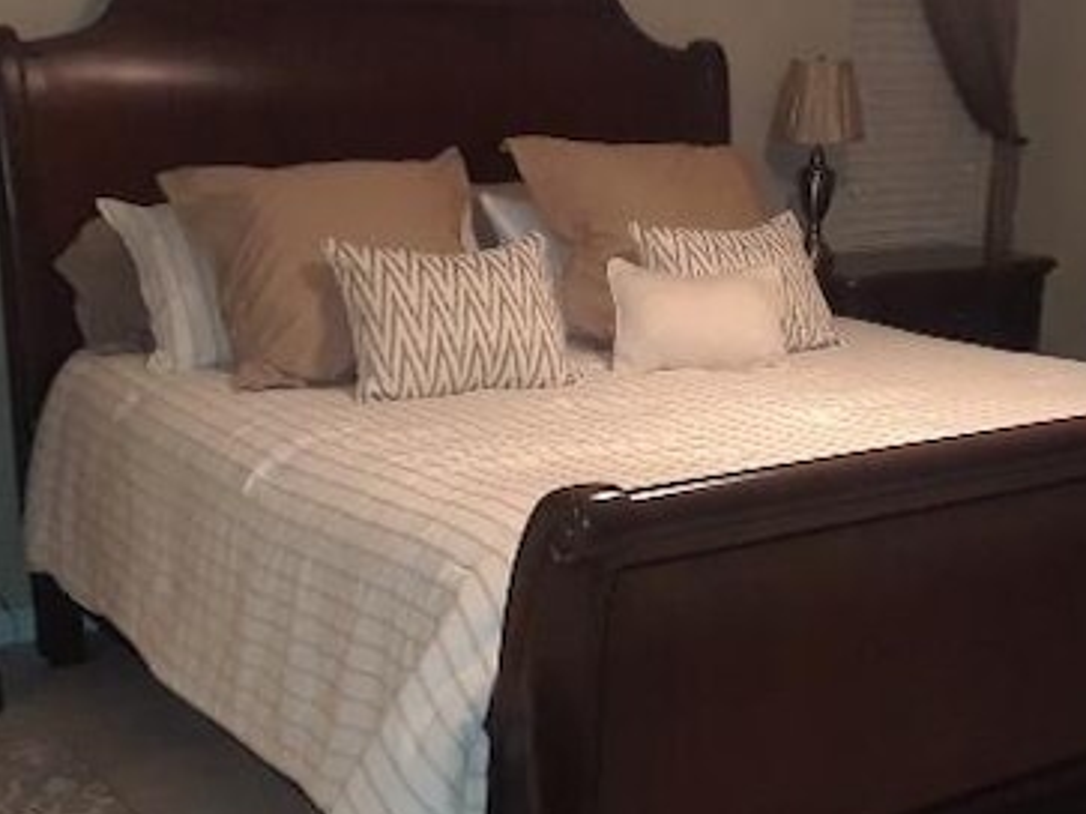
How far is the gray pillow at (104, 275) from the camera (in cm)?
339.8
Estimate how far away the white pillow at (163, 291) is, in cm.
325.0
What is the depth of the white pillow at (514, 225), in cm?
368.9
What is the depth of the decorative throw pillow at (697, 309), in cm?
333.4
